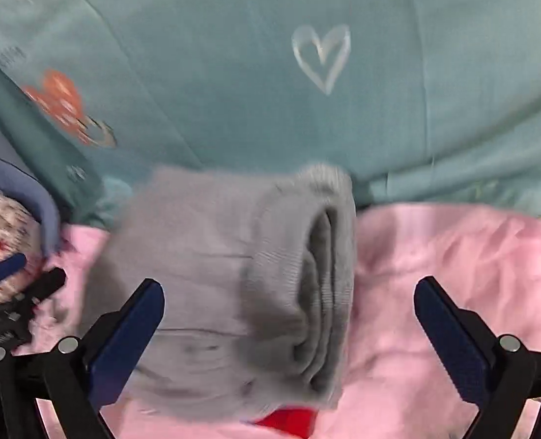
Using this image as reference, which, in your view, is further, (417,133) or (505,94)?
(417,133)

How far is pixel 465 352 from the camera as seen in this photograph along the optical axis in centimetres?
6.8

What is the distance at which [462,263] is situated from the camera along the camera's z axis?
0.213 m

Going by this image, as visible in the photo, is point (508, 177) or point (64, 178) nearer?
point (508, 177)

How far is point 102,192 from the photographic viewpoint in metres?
0.478

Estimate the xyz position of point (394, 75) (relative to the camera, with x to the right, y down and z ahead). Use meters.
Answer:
(0.088, -0.102, 0.185)

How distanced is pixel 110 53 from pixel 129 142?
0.121 m

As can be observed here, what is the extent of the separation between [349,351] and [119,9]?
1.117 feet

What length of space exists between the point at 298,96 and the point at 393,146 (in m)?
0.085

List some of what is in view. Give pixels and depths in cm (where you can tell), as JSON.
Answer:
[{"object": "teal heart-print blanket", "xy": [294, 21], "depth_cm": 17.6}, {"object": "pants", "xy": [244, 292]}]

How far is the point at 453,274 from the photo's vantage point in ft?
0.702

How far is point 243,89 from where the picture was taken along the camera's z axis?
23.1 centimetres

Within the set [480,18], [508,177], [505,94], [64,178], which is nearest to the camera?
[480,18]

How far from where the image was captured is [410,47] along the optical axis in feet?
0.546

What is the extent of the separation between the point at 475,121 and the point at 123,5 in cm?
29.3

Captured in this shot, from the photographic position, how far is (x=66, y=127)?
34.4 centimetres

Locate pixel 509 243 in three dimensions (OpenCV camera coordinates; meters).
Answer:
(0.204, 0.026, 0.200)

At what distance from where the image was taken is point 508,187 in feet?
0.678
